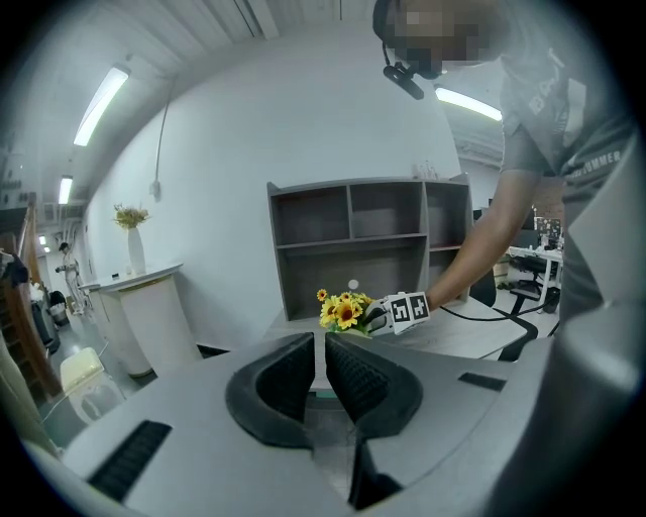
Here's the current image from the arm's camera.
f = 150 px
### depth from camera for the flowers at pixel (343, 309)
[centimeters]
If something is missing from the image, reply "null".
42.2 cm.

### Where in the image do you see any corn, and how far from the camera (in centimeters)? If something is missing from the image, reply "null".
null

